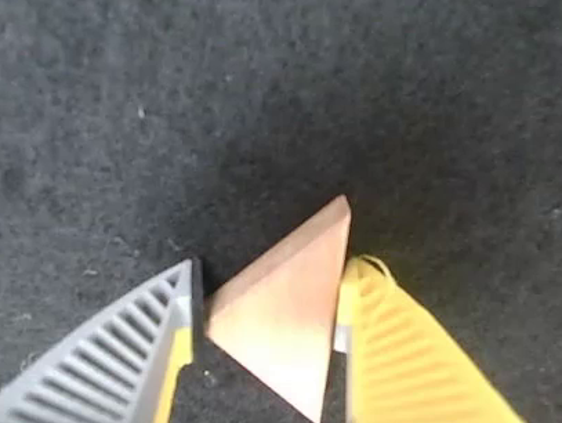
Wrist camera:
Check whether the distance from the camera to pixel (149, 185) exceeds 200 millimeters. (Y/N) N.
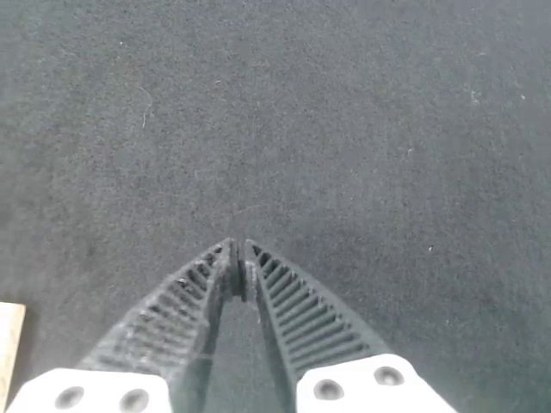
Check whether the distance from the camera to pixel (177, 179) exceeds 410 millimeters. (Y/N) N.
